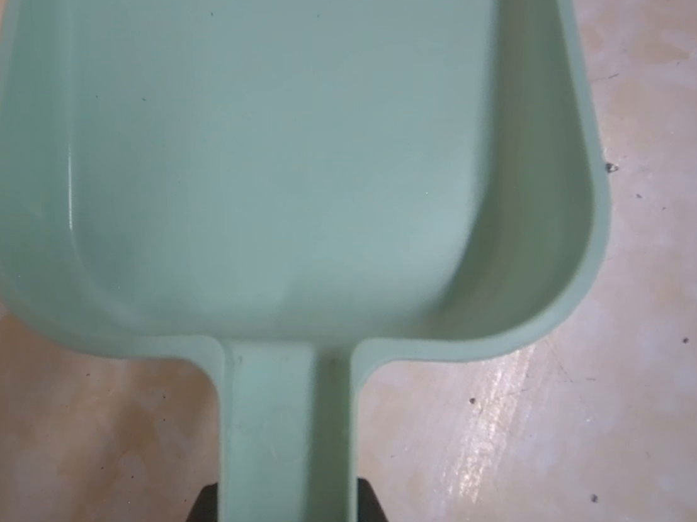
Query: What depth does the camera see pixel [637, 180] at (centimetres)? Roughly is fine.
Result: 17
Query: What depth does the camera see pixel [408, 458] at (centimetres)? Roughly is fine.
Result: 15
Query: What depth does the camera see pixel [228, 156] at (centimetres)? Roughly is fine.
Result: 12
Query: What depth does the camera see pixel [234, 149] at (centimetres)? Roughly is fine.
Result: 12
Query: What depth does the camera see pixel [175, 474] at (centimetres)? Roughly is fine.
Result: 14
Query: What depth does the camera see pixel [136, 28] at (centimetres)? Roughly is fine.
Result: 12
